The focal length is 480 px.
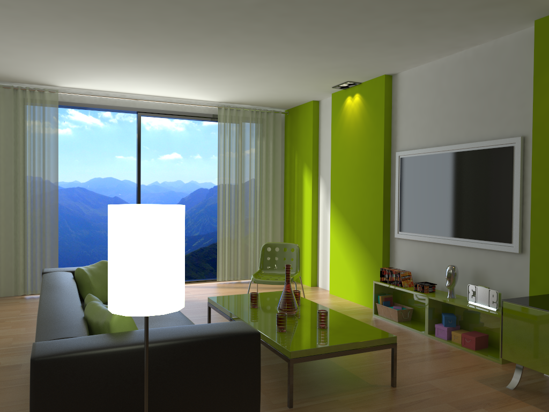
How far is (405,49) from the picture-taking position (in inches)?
172

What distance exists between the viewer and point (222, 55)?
4.59m

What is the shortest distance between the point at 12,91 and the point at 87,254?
7.02 metres

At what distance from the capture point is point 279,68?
504cm

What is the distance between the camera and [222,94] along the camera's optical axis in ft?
20.8

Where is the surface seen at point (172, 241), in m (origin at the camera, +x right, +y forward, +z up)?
(-0.38, 1.75, -0.13)

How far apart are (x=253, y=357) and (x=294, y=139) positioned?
17.1ft

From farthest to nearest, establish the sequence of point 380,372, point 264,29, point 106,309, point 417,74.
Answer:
point 417,74 > point 264,29 > point 380,372 > point 106,309

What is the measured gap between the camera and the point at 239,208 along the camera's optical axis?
7.08m

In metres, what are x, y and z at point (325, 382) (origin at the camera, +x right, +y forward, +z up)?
(0.35, 3.29, -1.22)

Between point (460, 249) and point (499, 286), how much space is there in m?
0.51

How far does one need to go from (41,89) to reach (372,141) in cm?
413

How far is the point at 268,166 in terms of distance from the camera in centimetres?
729

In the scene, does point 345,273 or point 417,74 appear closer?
point 417,74

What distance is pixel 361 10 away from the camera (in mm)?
3464

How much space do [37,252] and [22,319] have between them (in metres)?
1.31

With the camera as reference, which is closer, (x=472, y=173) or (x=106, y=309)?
(x=106, y=309)

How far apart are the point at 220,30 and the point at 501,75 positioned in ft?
7.82

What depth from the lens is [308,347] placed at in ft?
9.67

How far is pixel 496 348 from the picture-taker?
13.1 ft

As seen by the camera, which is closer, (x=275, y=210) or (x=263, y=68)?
(x=263, y=68)

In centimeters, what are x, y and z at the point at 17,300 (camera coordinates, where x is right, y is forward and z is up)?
(-310, 574, -114)

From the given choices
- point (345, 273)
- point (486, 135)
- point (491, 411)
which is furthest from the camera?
point (345, 273)
